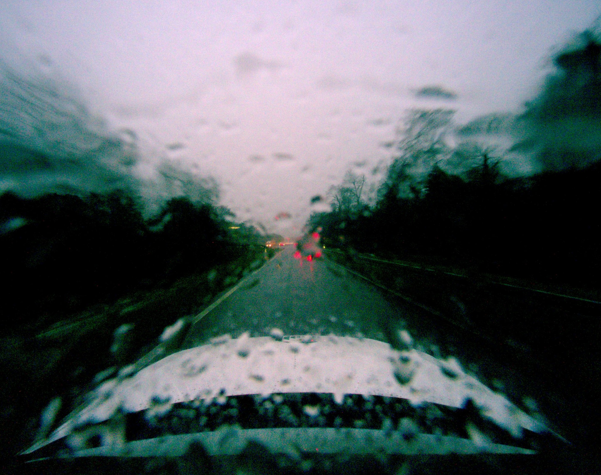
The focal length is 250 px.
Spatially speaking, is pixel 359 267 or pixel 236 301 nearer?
pixel 236 301

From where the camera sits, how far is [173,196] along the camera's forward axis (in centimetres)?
1647

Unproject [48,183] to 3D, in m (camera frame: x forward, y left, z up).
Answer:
(8.24, 8.63, 1.80)

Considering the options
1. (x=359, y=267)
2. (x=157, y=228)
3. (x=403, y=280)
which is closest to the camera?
(x=403, y=280)

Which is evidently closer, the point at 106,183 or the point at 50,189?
the point at 50,189

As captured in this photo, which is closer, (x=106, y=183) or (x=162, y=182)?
(x=106, y=183)

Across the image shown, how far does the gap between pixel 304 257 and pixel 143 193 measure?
17.5 metres

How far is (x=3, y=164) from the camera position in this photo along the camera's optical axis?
7.29m

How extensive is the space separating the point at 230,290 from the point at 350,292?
12.5 feet

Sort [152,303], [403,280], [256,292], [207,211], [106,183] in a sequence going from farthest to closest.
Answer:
[207,211] → [106,183] → [403,280] → [256,292] → [152,303]

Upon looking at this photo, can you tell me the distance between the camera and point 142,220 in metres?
11.6

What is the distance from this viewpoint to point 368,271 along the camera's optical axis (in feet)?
40.1

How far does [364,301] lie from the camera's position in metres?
6.38

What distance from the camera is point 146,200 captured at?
11805 millimetres

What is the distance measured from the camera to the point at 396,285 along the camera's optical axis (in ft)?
29.3

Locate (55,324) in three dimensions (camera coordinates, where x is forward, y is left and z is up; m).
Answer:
(5.02, 5.15, -1.82)

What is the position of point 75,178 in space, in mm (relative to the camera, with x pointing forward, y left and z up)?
(9059, 8410, 2184)

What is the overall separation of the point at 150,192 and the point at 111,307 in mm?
9305

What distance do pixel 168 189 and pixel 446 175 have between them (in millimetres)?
18031

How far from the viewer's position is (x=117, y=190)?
1039 cm

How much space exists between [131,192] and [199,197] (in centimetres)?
849

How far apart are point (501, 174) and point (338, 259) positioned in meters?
11.7

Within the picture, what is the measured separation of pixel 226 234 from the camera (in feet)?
79.4
